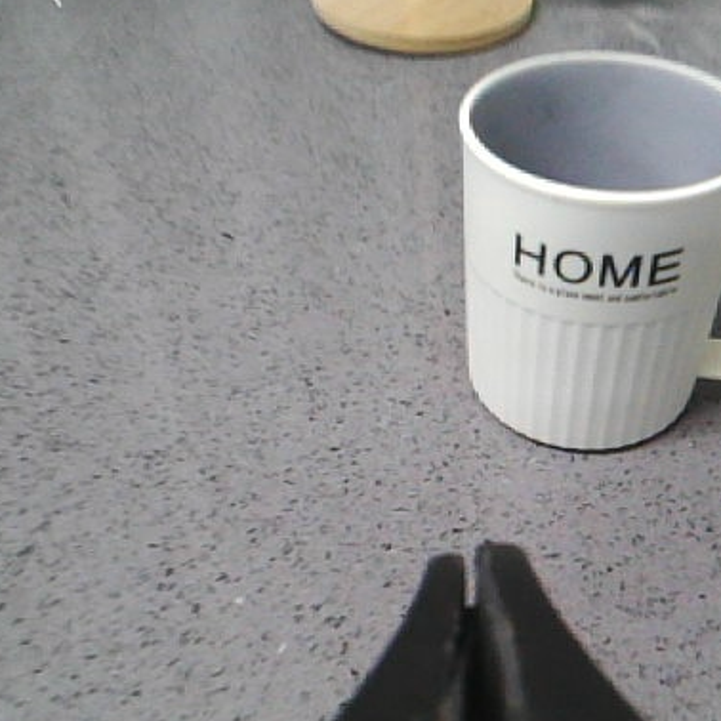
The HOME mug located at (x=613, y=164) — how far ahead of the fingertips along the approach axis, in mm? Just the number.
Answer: 197
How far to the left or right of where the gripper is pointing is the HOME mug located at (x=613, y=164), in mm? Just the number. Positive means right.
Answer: 43
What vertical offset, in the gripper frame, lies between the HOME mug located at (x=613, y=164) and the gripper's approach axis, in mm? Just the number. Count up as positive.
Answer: 28
